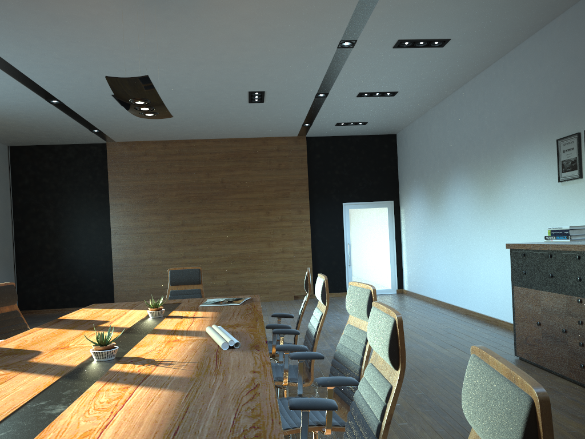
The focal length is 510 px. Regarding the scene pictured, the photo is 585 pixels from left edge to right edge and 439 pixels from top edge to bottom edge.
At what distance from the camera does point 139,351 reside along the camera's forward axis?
2.89 meters

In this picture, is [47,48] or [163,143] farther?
[163,143]

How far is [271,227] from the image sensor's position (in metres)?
11.5

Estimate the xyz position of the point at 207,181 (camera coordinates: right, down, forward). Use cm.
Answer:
(-190, -137, 1133)

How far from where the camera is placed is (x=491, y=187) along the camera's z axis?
7.34 m

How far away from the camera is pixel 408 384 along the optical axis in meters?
4.68

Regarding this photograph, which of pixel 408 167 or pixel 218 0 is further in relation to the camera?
pixel 408 167

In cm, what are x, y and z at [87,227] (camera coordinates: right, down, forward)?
(-455, -33, 1121)

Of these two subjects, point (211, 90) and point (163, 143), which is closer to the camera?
point (211, 90)

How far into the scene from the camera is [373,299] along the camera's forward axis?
274cm

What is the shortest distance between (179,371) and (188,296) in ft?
11.6

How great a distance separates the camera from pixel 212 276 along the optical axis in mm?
11350

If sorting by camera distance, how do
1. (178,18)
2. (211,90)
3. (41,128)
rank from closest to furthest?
(178,18), (211,90), (41,128)

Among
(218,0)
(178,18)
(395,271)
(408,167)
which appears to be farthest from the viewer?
(395,271)

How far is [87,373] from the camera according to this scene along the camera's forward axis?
2.45 metres

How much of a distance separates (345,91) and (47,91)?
4.49 metres

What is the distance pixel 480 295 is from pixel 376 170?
4.72 m

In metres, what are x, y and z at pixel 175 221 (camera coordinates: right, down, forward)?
(-2.61, -0.48, 11.27)

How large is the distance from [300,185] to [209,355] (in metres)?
9.03

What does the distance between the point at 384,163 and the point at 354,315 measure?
923 cm

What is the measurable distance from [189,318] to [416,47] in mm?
4469

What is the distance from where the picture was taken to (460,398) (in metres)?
4.23

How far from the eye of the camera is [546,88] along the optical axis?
19.3 feet
